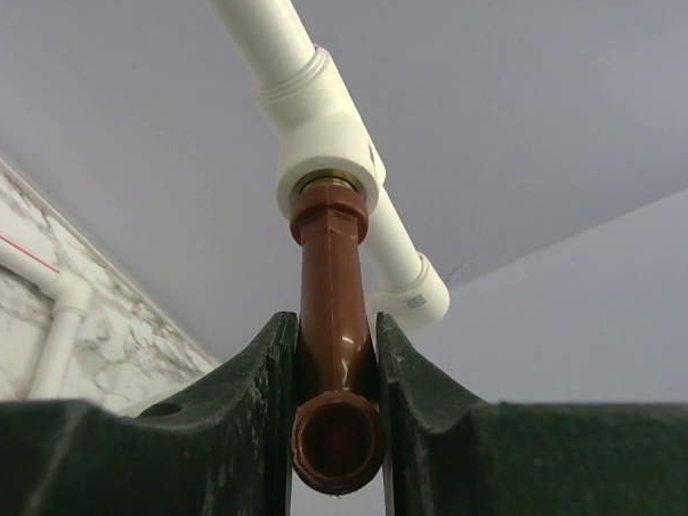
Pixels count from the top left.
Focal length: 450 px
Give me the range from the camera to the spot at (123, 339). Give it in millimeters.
563 millimeters.
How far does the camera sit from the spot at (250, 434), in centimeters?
7.4 centimeters.
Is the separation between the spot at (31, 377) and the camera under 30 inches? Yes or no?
Yes.
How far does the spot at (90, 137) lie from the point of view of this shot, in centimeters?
51.1 centimeters.
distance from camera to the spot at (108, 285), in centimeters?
57.9 centimeters.
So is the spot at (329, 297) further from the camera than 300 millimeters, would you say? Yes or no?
No.
